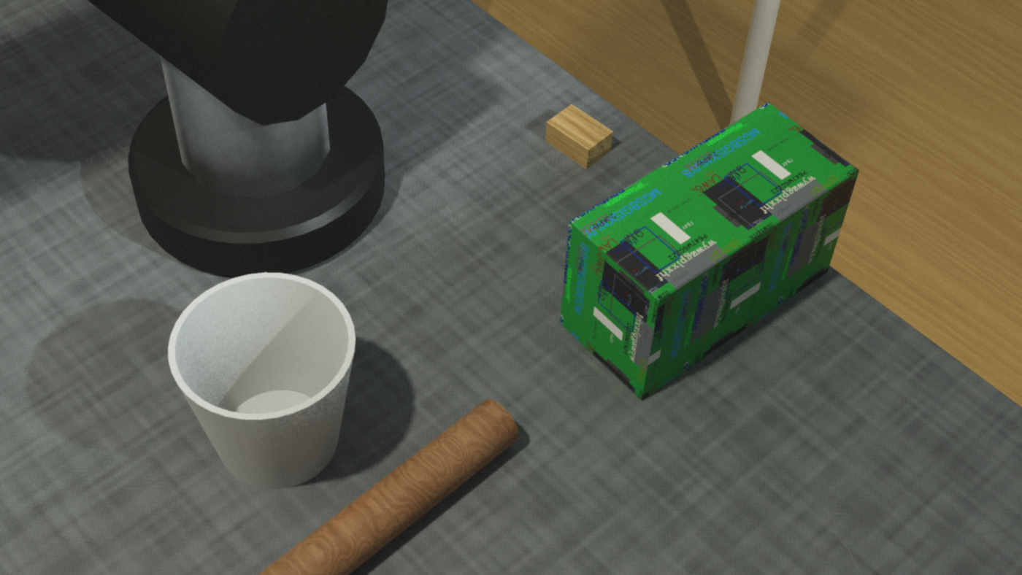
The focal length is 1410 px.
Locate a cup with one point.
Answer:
[266,370]

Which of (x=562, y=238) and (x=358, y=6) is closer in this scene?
(x=358, y=6)

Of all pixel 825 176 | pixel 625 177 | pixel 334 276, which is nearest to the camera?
pixel 825 176

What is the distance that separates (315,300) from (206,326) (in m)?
0.05

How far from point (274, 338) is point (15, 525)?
5.79 inches

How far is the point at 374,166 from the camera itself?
0.77m

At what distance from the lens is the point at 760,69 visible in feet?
5.49

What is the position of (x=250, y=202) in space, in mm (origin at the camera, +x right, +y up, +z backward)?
(-138, 45, -748)

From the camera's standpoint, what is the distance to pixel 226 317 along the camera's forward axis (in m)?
0.67

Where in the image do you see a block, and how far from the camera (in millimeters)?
[579,136], 816 millimeters

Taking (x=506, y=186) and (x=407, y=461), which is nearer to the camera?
(x=407, y=461)

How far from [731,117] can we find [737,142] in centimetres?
111.1

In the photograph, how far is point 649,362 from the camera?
691mm

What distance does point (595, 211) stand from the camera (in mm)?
689

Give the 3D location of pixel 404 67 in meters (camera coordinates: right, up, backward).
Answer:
(-0.066, 0.136, -0.873)

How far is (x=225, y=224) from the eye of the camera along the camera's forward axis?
29.04 inches

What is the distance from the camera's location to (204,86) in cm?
66.2

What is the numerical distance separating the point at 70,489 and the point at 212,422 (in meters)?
0.10

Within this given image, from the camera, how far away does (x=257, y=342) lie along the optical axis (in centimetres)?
68.6
